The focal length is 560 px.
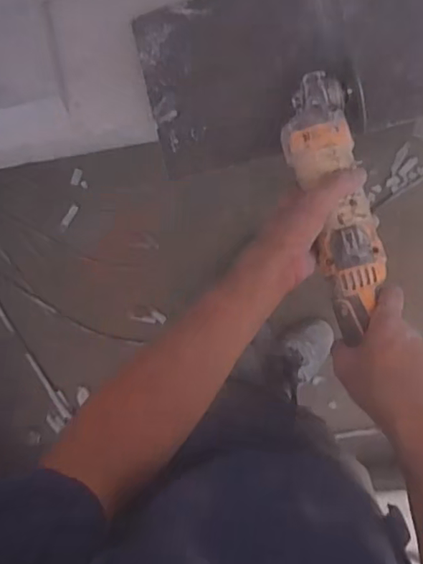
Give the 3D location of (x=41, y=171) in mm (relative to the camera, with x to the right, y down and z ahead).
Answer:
(-453, -297, 1471)

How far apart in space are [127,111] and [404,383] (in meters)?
0.501

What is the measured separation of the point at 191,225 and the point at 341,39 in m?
0.290

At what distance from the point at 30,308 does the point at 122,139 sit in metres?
0.908

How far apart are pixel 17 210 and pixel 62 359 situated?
0.428 m

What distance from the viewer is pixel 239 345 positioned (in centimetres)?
53.2

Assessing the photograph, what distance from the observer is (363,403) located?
0.546 m

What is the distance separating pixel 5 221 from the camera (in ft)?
4.910

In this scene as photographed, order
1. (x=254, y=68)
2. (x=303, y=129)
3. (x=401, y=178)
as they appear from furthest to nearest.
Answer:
1. (x=401, y=178)
2. (x=254, y=68)
3. (x=303, y=129)

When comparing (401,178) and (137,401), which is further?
(401,178)

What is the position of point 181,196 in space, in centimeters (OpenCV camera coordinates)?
(-3.8, -10.7, 68.9)

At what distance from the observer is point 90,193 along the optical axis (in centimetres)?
155.2

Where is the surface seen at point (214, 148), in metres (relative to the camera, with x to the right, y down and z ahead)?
(0.003, -0.167, 0.680)

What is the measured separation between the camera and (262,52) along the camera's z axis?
2.135ft

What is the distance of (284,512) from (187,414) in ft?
0.337

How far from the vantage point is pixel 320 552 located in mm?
382

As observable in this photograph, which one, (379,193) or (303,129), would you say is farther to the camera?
(379,193)

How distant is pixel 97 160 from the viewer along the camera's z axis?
4.969 ft

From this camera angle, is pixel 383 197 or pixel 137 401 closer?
pixel 137 401

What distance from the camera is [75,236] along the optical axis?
1554mm

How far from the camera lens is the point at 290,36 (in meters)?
0.640

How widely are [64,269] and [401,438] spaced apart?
123.2 cm

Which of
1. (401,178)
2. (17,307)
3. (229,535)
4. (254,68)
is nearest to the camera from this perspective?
(229,535)
